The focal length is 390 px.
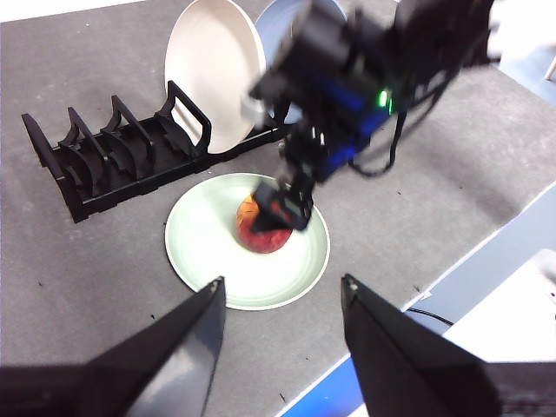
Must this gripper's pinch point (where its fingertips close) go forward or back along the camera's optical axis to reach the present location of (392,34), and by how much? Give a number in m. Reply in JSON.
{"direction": "forward", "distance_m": 0.172}

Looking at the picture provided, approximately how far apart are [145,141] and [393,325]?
1.494 feet

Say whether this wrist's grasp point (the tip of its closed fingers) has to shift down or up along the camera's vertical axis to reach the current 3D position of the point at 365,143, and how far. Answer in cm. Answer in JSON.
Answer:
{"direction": "up", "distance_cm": 8.7}

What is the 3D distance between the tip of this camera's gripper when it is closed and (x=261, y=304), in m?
0.328

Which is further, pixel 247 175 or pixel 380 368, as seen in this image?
pixel 247 175

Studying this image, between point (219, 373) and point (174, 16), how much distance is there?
28.17 inches

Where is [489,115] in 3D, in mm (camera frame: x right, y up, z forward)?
(402, 182, 778)

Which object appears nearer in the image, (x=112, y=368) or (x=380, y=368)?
(x=112, y=368)

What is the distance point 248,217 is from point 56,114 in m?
0.358

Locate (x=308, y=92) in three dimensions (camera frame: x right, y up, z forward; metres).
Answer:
(0.021, 0.099, 0.334)

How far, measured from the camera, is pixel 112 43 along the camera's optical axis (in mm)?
719

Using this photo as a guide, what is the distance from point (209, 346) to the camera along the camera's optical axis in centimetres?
11.0

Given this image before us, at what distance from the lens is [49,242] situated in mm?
461

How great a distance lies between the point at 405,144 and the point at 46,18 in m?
0.696

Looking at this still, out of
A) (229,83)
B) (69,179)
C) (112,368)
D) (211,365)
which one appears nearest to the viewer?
(112,368)

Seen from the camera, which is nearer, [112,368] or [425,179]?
[112,368]

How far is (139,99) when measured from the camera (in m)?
0.638

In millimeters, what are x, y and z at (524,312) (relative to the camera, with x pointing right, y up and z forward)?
(304, -131, 503)

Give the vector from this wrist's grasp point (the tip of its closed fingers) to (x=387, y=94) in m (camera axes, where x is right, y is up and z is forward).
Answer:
(0.083, 0.120, 0.188)

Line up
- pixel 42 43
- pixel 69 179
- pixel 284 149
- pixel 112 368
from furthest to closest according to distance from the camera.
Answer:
pixel 42 43 > pixel 69 179 > pixel 284 149 > pixel 112 368

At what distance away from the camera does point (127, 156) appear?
53.1cm

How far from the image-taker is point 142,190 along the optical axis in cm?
51.9

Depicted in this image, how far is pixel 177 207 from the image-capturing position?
19.37 inches

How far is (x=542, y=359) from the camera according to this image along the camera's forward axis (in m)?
0.467

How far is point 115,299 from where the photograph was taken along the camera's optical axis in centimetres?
43.4

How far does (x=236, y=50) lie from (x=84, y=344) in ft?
1.271

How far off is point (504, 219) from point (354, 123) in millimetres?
390
